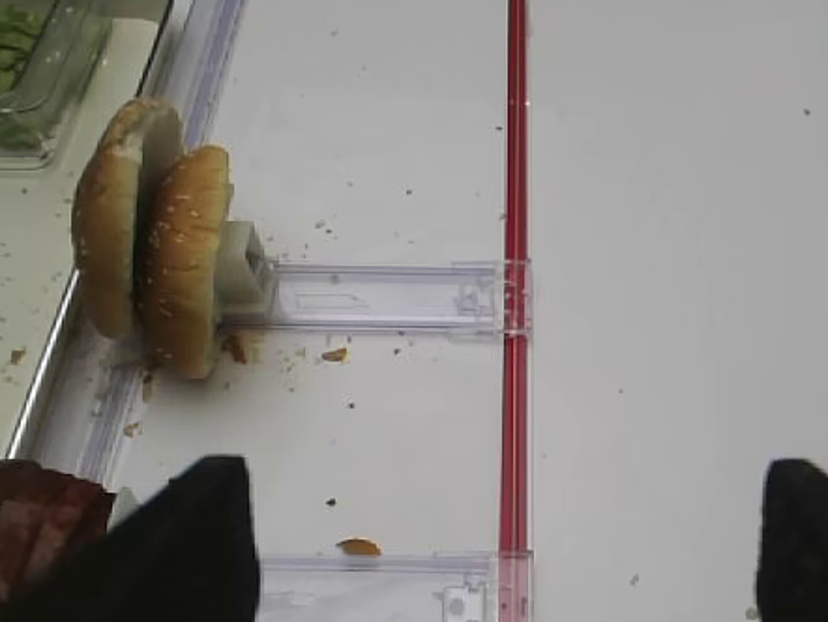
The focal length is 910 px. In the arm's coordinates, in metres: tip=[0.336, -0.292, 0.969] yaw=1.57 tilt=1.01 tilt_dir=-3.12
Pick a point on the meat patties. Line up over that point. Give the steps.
Meat patties: pixel (8, 538)
Where the gripper would land: below the image
Gap right in the image: about -0.153 m
Gap up in the image: about 0.056 m
Image right, in the arm's axes = (cos(yaw), sin(yaw)) = (cos(1.57), sin(1.57)) = (0.001, 1.000)
Image up, in the arm's axes = (-sin(yaw), cos(yaw)) = (-1.000, 0.001)
Move = gap right * image right + gap up * image up = -0.153 * (0.001, 1.000) + 0.056 * (-1.000, 0.001) = (-0.056, -0.153) m
New position = tip + move = (0.336, -0.292) + (-0.056, -0.153) = (0.280, -0.445) m
Length of the move = sqrt((-0.056)^2 + (-0.153)^2) = 0.163 m
Already lined up (within 0.02 m)? 0.163 >= 0.02, so no
